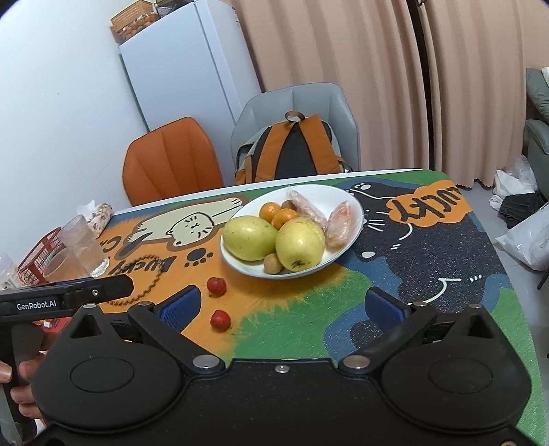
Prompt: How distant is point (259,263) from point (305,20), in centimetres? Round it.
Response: around 145 cm

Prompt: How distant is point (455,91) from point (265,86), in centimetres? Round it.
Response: around 118 cm

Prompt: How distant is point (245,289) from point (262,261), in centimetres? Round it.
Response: around 5 cm

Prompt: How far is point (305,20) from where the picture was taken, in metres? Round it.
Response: around 1.10 m

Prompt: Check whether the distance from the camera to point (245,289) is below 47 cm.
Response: yes

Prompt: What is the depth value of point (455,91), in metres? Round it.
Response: around 1.11 m

